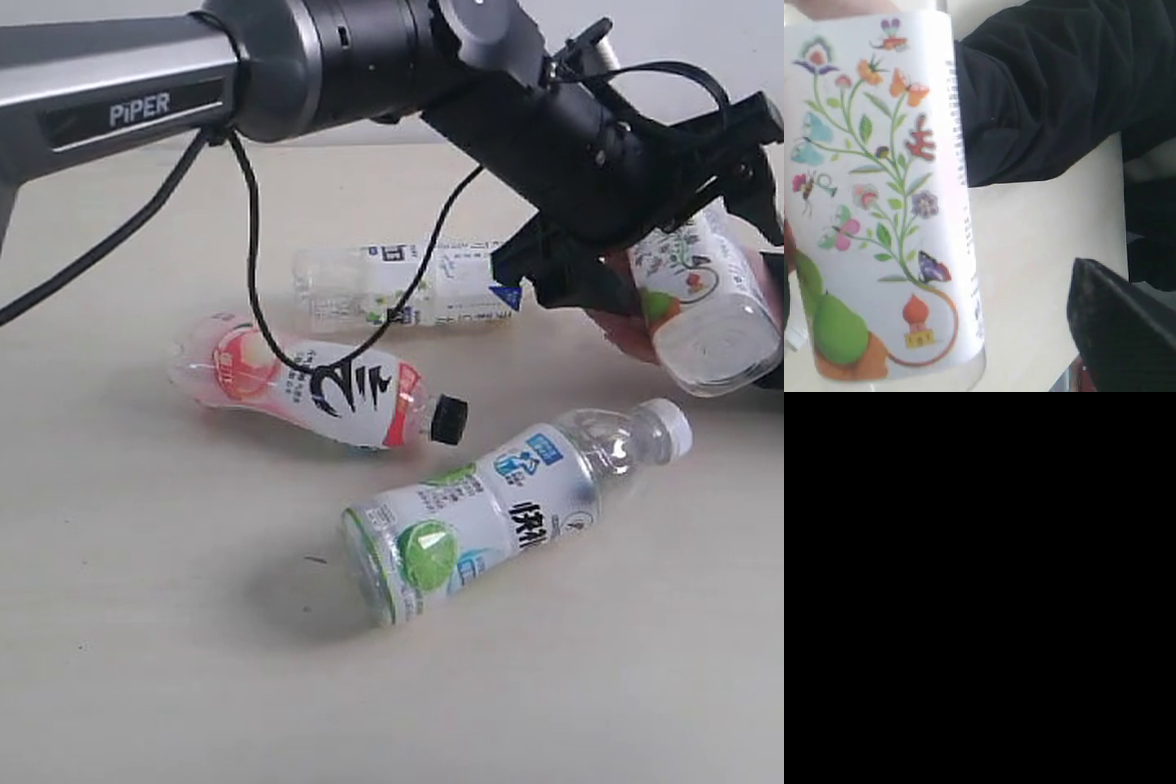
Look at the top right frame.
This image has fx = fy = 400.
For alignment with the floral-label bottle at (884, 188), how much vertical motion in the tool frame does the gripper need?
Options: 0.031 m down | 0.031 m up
0.031 m up
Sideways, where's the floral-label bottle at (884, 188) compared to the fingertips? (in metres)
0.014 m to the left
